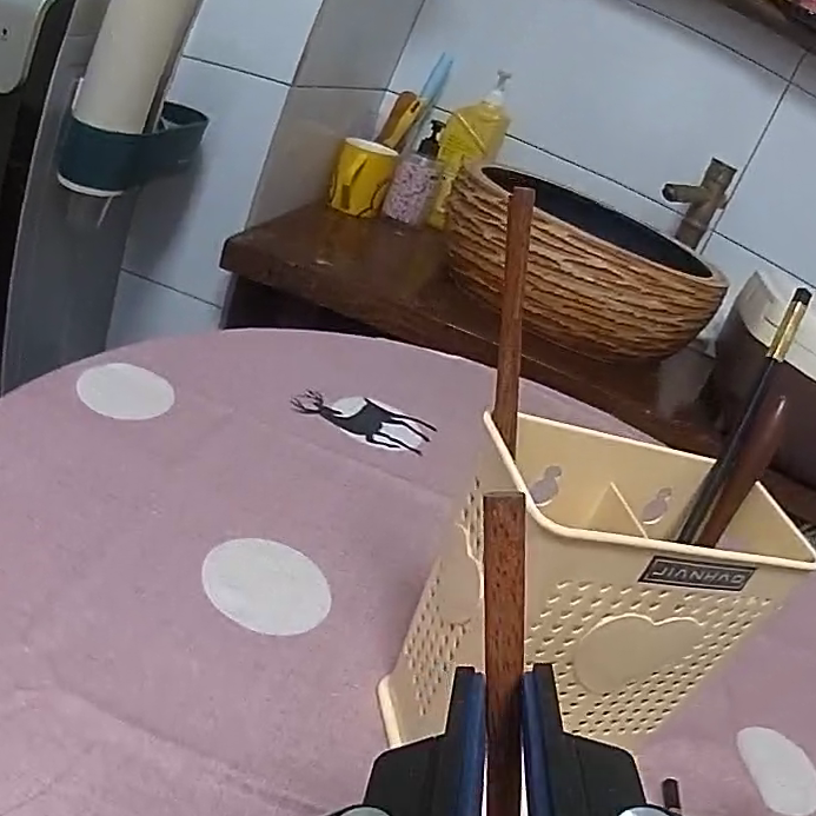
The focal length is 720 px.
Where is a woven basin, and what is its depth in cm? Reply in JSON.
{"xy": [610, 289], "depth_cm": 75.9}
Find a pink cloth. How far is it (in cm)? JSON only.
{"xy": [87, 698], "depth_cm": 26.0}
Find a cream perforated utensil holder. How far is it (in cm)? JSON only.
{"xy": [630, 614], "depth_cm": 25.9}
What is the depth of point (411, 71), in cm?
101.5
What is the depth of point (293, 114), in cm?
74.7
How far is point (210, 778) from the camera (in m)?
0.260
